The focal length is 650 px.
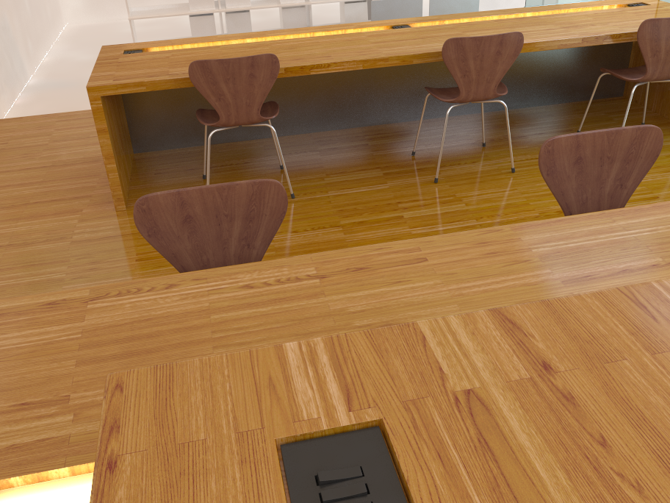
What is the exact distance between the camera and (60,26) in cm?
943

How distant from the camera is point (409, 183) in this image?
323 cm

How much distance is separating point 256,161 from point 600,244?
7.66ft

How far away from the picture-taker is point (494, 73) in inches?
119

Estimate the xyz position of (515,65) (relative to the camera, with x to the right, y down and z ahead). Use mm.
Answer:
(1093, -1129, 3940)

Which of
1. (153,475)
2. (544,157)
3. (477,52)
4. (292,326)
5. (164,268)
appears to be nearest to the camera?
(153,475)

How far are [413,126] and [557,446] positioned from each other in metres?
3.50

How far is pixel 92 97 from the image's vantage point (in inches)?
111

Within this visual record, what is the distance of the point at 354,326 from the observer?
1.28m

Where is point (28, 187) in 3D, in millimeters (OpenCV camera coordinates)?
(-1593, -334, 3376)

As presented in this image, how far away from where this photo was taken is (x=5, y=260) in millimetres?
2744

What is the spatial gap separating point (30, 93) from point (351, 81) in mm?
4591

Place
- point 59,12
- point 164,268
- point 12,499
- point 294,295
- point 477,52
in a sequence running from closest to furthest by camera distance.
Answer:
point 12,499, point 294,295, point 164,268, point 477,52, point 59,12

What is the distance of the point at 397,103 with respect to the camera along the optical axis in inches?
154

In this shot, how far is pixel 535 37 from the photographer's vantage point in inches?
125

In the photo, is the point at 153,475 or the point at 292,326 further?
the point at 292,326

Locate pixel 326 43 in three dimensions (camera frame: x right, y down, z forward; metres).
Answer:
(-0.04, -1.04, 3.25)

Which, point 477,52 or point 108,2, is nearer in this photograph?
point 477,52

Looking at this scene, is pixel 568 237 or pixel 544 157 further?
pixel 544 157

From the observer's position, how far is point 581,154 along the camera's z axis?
1879 mm

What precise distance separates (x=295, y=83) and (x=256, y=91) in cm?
90

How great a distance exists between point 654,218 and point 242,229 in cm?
103

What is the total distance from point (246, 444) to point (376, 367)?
5.6 inches
